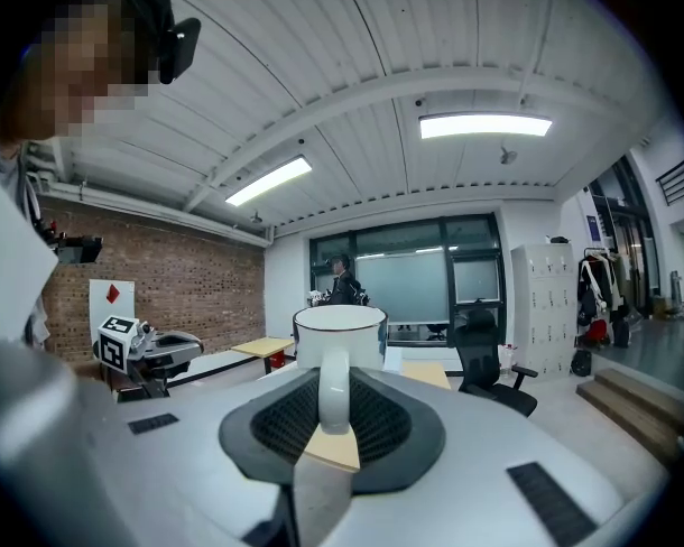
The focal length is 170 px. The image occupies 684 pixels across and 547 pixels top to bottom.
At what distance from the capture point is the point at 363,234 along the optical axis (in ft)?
11.29

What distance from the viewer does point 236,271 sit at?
318.8 centimetres

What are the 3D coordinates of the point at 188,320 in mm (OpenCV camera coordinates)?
(-2544, 748, 2188)

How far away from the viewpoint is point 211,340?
2.49m

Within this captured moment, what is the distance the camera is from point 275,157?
1768 millimetres

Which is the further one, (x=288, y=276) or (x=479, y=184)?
(x=288, y=276)

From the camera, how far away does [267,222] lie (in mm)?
3454

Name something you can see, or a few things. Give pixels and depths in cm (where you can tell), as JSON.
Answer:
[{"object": "office chair", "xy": [487, 354], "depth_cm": 114.6}, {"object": "cup", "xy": [341, 333]}]

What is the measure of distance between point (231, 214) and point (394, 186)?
9.810ft

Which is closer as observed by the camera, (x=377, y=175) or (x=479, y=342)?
(x=479, y=342)

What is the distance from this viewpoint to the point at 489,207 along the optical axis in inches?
92.33

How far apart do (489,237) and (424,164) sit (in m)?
1.89

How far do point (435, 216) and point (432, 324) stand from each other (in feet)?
6.53

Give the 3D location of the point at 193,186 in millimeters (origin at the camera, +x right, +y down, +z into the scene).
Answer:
(-2172, -1305, 1876)

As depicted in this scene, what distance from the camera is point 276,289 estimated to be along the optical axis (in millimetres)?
3687

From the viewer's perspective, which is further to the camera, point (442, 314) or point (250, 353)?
point (442, 314)

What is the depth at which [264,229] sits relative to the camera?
3.75 m

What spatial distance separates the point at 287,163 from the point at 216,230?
2001 mm
